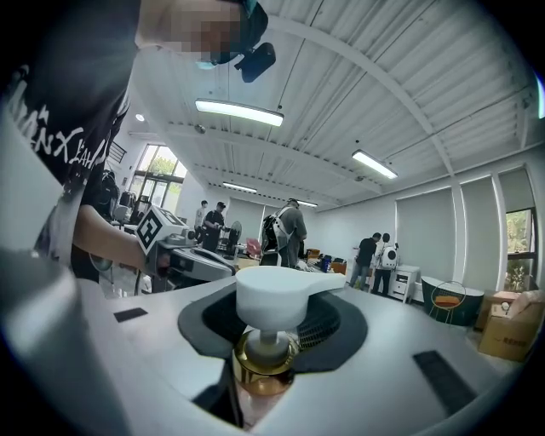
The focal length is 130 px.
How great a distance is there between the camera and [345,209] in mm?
4668

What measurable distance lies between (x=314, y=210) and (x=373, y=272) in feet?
13.27

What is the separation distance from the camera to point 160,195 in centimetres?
543.8

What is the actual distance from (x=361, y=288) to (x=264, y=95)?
4.42 meters

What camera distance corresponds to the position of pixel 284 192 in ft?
16.18

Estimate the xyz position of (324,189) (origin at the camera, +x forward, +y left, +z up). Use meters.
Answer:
(4.268, -1.741, 0.916)

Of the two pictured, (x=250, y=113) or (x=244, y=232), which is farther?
(x=244, y=232)

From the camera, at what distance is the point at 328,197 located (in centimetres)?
477.1

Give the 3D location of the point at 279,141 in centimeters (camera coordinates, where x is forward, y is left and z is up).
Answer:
(236.1, -11.5, 147.7)

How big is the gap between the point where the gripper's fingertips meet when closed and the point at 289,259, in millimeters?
1392

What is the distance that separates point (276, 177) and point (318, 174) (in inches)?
52.89

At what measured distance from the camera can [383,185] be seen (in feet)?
9.78

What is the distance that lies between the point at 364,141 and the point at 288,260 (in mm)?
2342

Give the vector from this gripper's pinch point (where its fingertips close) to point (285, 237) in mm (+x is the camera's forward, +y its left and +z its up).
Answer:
(1316, -138, -187)

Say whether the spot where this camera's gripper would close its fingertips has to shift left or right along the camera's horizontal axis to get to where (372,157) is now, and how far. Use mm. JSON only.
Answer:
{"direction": "right", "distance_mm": 1657}

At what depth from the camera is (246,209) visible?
18.687 feet

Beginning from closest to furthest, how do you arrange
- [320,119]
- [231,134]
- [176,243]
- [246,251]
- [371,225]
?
[176,243] → [320,119] → [231,134] → [371,225] → [246,251]

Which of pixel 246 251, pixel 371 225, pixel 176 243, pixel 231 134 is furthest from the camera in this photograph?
pixel 246 251

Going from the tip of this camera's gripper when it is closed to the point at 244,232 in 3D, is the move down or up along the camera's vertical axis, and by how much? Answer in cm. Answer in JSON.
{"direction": "down", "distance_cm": 67.1}

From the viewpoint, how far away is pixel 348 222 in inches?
172.76

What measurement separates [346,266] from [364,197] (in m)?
2.35

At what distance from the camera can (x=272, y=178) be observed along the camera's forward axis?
4.18 meters

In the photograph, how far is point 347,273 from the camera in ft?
11.74

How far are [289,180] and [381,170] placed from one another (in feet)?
8.70

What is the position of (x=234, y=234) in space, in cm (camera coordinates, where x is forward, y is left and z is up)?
(488.6, 154.1, -73.9)

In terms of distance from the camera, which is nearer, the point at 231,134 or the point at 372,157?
the point at 372,157

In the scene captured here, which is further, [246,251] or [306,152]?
[246,251]
